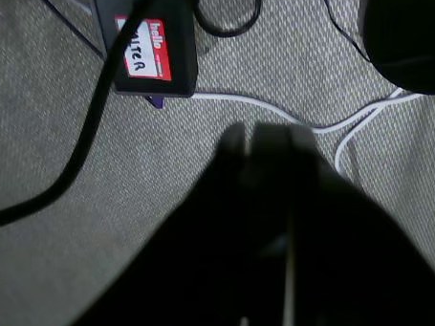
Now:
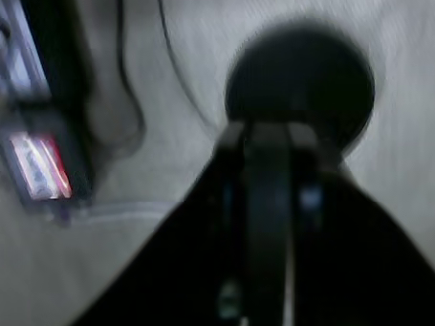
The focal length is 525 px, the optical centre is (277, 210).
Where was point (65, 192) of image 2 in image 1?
[164, 75]
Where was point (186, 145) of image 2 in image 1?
[305, 43]
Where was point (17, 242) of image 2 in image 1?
[101, 109]
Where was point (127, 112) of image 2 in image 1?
out of view
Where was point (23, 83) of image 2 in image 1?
out of view
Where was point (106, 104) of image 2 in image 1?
out of view
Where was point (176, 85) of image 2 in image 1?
out of view
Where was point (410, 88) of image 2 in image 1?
out of view
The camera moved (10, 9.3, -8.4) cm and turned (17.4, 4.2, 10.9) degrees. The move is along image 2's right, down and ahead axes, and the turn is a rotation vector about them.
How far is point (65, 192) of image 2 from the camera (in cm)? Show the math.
Match in image 1: (164, 75)
Lens distortion: small
Without the rotation = (164, 75) rotated by (-17.4, -4.2, -10.9) degrees = (118, 263)
Parallax in y = 263 − 192 = 71 px
Pixels from centre = 263 − 210 = 53 px
Depth = (focal length × move down − pixels from centre × move ahead) ÷ parallax = (525 × 9.3 − 53 × (-8.4)) ÷ 71 = (4882.5 − (-445.2)) ÷ 71 = 5327.7 ÷ 71 = 75.0 cm
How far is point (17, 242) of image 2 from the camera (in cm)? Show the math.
Match in image 1: (101, 109)
Lens distortion: small
Without the rotation = (101, 109) rotated by (-17.4, -4.2, -10.9) degrees = (56, 308)
Parallax in y = 308 − 242 = 66 px
Pixels from centre = 308 − 210 = 98 px
Depth = (focal length × move down − pixels from centre × move ahead) ÷ parallax = (525 × 9.3 − 98 × (-8.4)) ÷ 66 = (4882.5 − (-823.2)) ÷ 66 = 5705.7 ÷ 66 = 86.5 cm
